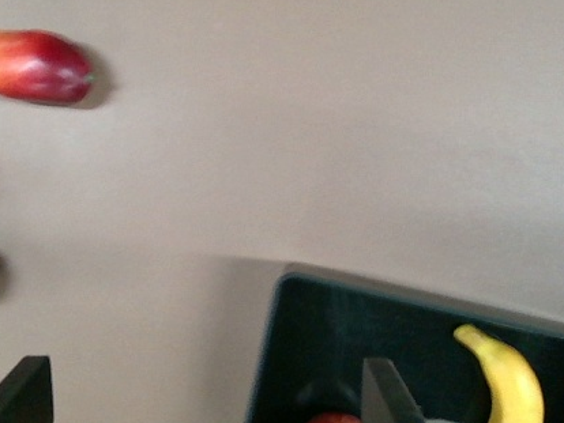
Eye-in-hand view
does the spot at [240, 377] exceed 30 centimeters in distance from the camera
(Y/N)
Y

